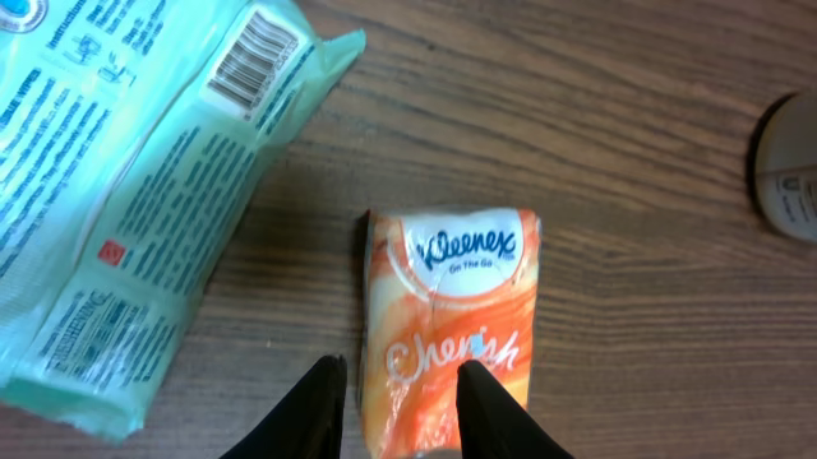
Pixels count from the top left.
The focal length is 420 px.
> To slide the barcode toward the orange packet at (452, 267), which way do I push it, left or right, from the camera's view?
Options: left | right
right
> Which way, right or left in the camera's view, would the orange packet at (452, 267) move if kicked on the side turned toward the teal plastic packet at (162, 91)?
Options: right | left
right
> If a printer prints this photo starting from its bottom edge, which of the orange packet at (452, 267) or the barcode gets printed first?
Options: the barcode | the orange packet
the orange packet
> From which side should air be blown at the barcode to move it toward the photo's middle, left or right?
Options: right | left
left
